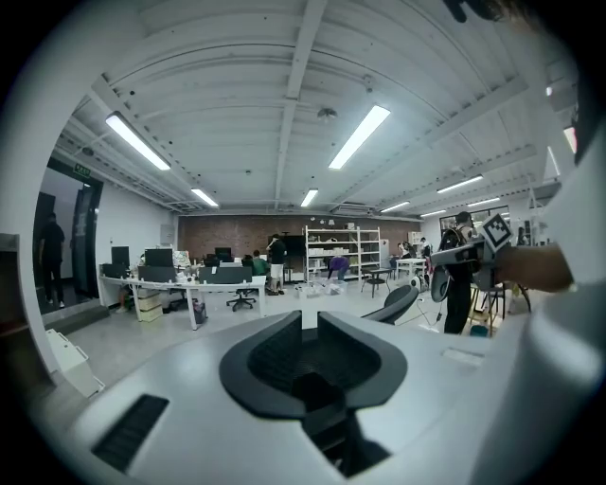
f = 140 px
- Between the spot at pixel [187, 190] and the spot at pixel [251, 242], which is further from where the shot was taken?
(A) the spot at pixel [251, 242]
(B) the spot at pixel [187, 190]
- A
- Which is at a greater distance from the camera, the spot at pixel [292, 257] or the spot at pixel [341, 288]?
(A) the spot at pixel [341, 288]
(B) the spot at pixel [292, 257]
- B
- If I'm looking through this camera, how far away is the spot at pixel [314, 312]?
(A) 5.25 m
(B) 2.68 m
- B
